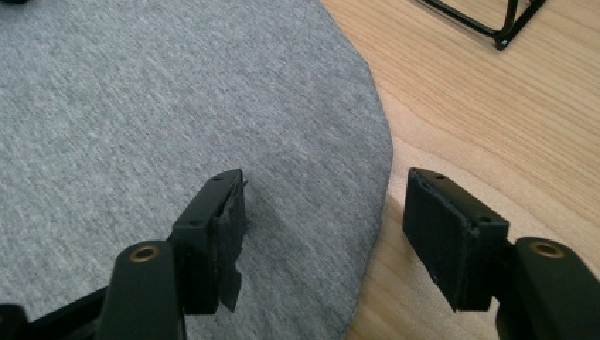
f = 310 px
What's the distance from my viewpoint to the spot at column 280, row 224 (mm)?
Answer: Somewhere near 95mm.
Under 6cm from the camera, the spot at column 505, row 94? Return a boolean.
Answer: False
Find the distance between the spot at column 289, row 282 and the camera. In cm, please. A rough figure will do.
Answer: Close to 10cm.
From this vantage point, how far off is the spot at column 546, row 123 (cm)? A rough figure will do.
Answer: Somewhere near 12cm.
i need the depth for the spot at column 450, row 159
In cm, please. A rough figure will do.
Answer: It's about 12cm away.
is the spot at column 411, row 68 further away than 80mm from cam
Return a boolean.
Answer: True
